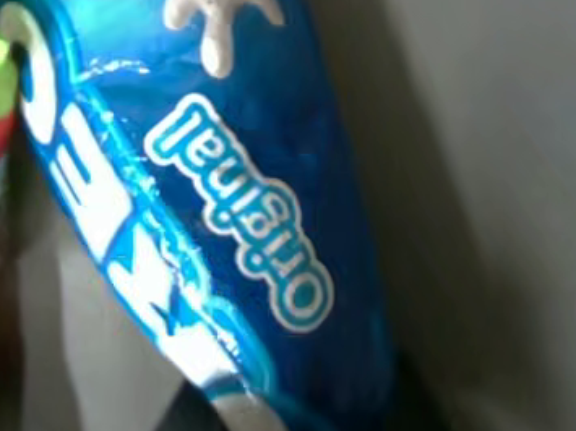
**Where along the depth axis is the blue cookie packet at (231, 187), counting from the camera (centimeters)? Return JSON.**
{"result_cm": 6.7}

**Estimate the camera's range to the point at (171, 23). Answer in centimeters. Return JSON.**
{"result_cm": 6.4}

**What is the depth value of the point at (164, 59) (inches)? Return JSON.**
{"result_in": 2.5}

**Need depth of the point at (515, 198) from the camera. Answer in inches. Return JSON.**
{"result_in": 3.6}

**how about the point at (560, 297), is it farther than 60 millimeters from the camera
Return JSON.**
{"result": true}

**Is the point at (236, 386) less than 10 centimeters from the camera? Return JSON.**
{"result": true}

